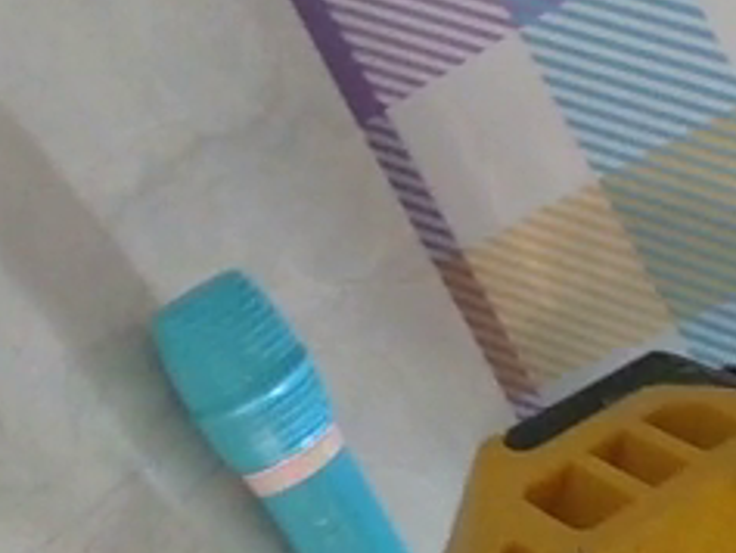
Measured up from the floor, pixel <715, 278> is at 0.11 metres.
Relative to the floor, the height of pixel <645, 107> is 0.12 metres.
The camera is 0.28 metres above the floor.
